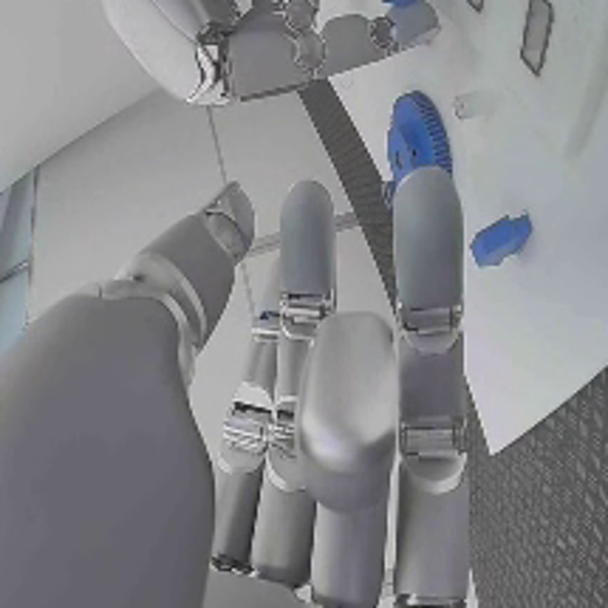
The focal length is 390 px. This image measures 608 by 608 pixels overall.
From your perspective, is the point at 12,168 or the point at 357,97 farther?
the point at 12,168

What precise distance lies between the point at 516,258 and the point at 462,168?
5.1 cm

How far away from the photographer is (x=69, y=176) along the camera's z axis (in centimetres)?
143.1

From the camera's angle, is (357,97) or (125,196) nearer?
(357,97)

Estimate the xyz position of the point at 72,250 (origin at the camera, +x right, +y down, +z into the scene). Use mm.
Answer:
(-842, -178, 1233)

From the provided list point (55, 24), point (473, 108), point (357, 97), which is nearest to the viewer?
point (473, 108)

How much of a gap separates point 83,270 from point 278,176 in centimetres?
71.4

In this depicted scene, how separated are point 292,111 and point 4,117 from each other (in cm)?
118.9

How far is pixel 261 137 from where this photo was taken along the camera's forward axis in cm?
127.5

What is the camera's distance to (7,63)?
3.553ft

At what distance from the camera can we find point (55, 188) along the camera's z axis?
142.8cm

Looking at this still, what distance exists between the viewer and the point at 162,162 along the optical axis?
1319mm

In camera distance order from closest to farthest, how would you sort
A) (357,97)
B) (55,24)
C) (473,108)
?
(473,108), (357,97), (55,24)

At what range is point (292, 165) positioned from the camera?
1.197 metres

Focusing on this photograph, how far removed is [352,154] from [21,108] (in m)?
1.322

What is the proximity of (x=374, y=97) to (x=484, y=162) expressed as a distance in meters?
0.142

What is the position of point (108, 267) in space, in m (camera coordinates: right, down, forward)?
(-0.630, -0.108, 1.140)

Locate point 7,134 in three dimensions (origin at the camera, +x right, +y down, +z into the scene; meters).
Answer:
(-1.223, -0.639, 1.260)

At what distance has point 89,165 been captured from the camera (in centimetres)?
142.9

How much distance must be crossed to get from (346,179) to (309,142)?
17.2 cm

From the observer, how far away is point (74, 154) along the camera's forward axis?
1.497 m

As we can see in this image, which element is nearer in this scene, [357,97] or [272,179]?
[357,97]

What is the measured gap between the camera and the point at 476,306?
25.0 cm
